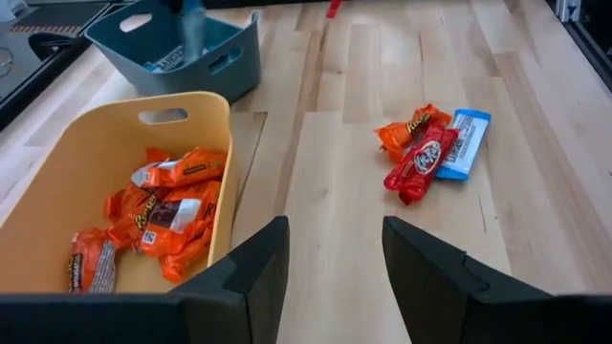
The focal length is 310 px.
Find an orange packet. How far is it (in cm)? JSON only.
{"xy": [182, 218], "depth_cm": 23.4}
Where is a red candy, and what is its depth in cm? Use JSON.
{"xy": [408, 180], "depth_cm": 26.7}
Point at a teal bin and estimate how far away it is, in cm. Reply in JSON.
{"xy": [224, 73], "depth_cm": 33.8}
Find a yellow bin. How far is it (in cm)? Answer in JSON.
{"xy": [97, 156], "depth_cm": 27.9}
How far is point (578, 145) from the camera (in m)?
0.282
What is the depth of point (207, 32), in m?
0.441
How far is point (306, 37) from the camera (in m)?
0.457
